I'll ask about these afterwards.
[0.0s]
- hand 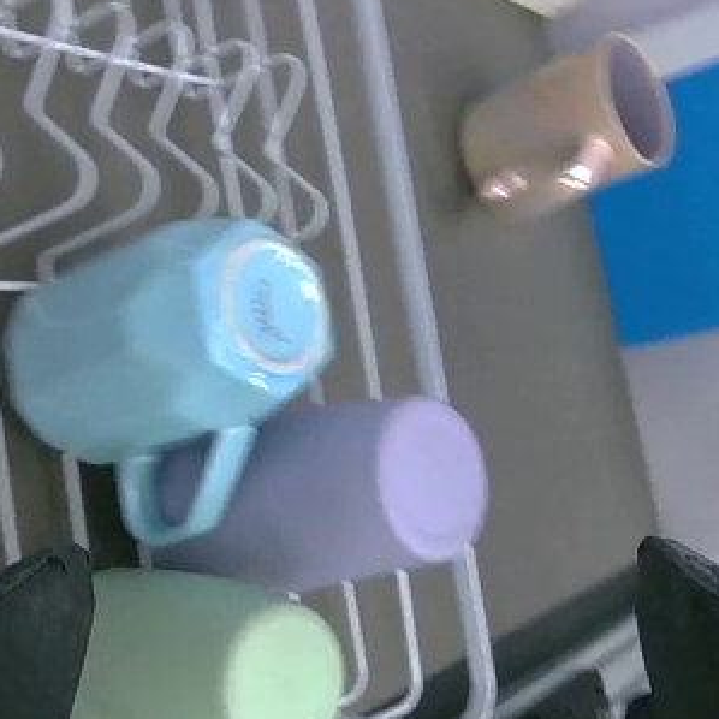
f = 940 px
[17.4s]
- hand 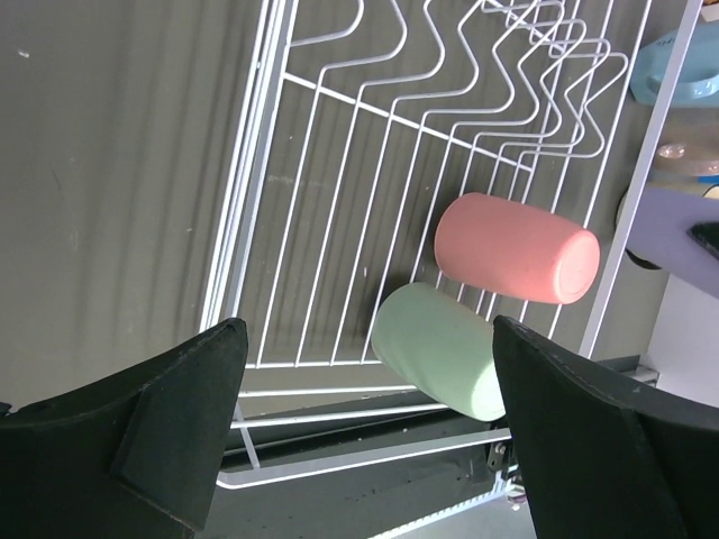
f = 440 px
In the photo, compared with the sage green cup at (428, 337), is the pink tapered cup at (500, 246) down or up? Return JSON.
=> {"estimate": "up"}
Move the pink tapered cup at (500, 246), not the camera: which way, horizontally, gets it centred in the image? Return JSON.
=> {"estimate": "left"}
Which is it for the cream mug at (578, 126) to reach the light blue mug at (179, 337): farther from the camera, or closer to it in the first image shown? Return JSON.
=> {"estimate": "closer"}
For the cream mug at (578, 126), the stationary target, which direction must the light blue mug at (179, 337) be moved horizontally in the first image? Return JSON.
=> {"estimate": "right"}
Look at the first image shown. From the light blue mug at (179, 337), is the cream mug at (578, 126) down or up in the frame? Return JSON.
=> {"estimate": "up"}
